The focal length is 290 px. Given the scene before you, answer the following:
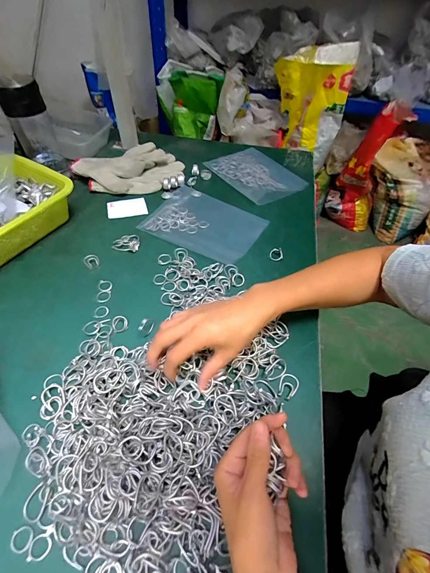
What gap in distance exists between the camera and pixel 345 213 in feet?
5.35

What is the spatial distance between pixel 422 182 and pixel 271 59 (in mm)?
1027

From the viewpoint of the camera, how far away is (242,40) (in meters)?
1.52

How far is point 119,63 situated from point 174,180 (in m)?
0.27

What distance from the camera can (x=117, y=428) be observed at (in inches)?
11.77

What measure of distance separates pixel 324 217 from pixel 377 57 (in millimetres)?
842

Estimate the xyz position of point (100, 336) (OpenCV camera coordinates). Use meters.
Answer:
(-0.152, 0.067, 0.381)

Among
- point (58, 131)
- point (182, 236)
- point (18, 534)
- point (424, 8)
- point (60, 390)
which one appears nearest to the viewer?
point (18, 534)

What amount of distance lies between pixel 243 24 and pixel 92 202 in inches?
62.17

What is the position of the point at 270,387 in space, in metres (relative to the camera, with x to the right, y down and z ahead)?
(0.067, 0.123, 0.347)

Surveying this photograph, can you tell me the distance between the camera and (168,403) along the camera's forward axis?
32.1 cm

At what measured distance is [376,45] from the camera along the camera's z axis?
1440 mm

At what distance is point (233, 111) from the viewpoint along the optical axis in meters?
1.40

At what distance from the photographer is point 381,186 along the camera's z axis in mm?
1567

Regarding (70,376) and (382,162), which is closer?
(70,376)

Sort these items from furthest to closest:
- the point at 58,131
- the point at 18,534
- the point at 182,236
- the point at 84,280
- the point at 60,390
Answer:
the point at 58,131
the point at 182,236
the point at 84,280
the point at 60,390
the point at 18,534

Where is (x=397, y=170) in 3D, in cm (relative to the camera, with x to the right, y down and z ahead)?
(93.3, -59.2, 145.8)

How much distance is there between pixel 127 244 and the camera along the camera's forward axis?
1.599 ft

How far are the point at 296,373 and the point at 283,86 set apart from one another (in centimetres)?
147.7

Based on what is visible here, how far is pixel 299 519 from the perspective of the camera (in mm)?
273

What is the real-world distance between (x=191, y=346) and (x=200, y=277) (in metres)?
0.16

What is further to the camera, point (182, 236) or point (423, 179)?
point (423, 179)

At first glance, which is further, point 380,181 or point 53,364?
point 380,181
